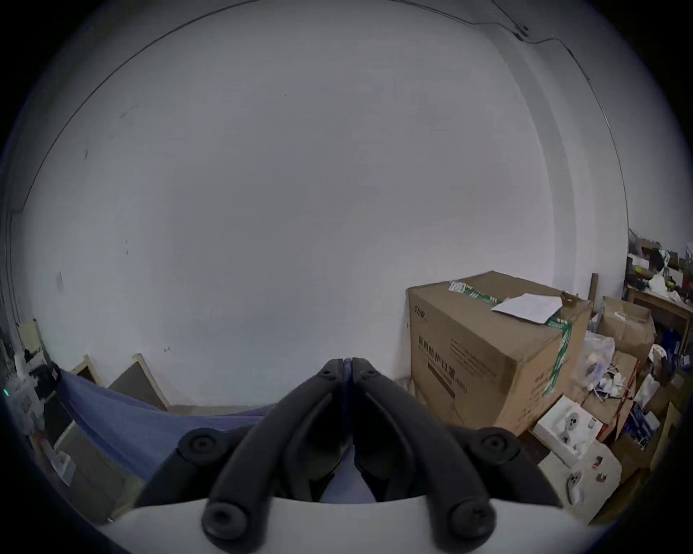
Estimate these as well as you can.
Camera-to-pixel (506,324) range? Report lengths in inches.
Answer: 17.7 inches.
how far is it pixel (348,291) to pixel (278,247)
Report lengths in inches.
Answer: 12.6 inches.
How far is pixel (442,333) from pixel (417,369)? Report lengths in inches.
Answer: 14.0 inches.
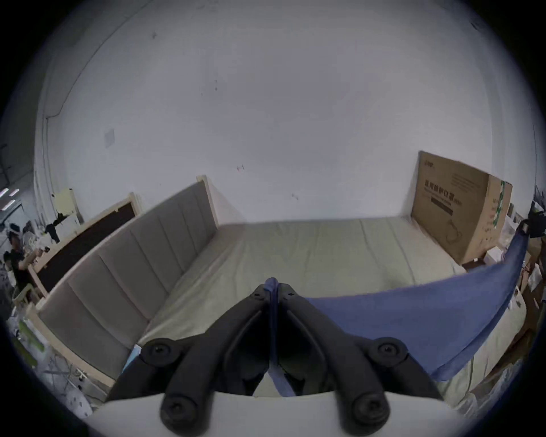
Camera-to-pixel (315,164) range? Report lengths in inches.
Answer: 36.4 inches.
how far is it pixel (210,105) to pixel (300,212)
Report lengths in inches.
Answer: 36.6 inches.
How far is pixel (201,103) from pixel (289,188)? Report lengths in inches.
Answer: 32.3 inches.
